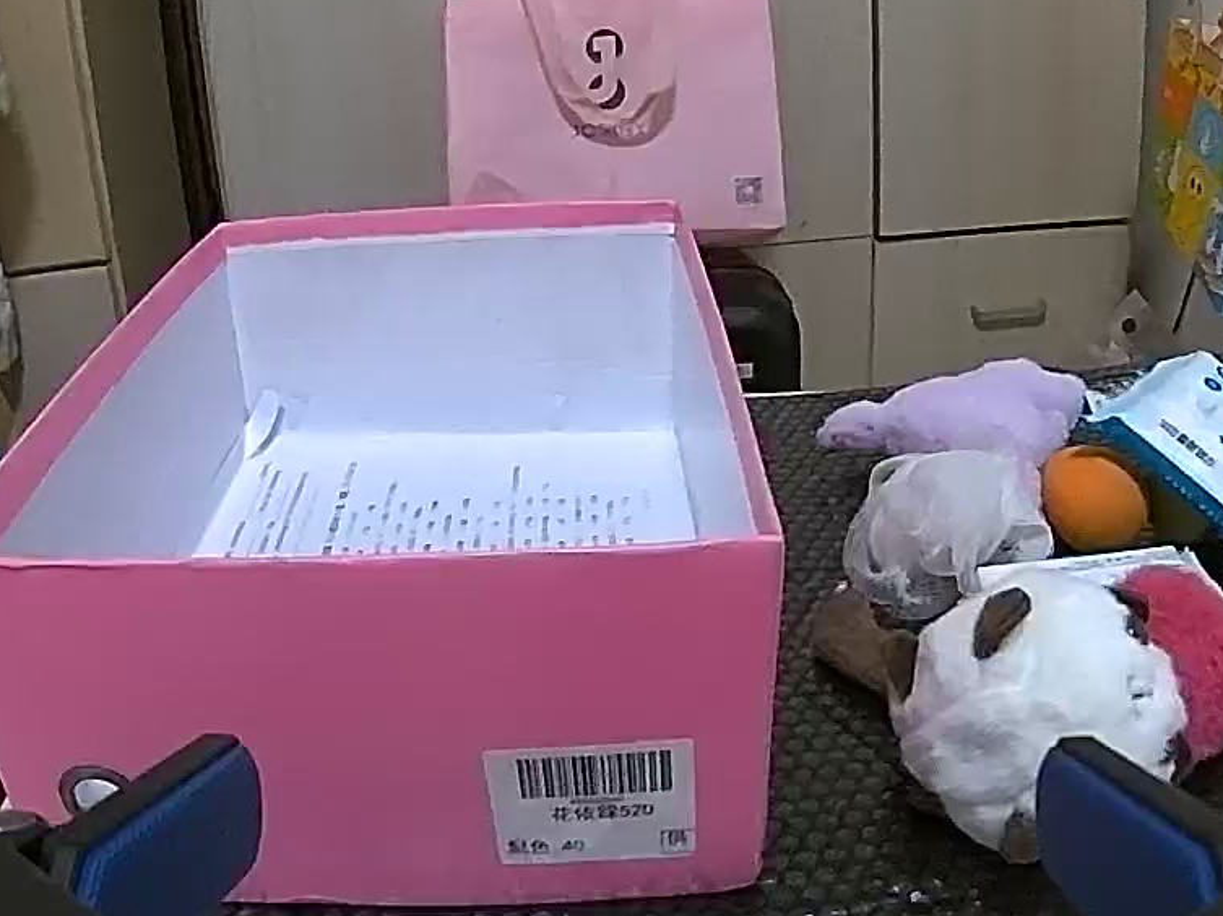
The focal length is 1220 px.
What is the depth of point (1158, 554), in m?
0.413
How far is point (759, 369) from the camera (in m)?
1.130
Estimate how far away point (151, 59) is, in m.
1.364
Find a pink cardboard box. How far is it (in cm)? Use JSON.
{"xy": [408, 505], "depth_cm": 50.2}
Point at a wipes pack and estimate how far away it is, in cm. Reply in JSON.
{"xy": [1192, 424], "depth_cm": 42.2}
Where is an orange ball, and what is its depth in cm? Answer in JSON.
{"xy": [1093, 497], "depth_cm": 43.8}
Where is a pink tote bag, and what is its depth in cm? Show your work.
Position in the image: (634, 86)
Opposite edges: (444, 39), (770, 31)
Apparent size = sqrt((770 - 444)**2 + (39 - 31)**2) = 326 px
Real size ~ 31.3 cm
Depth = focal length * real size / apparent size = 1220 * 31.3 / 326 = 117.1 cm
